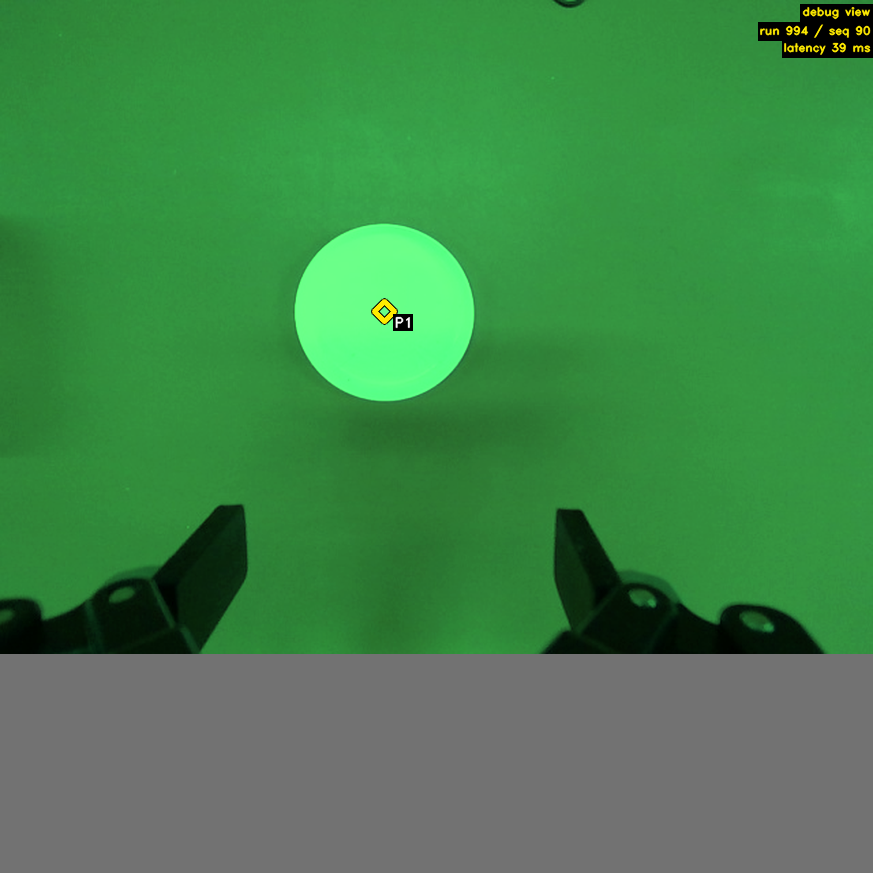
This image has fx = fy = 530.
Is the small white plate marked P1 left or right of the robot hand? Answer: left
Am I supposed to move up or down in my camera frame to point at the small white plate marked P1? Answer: up
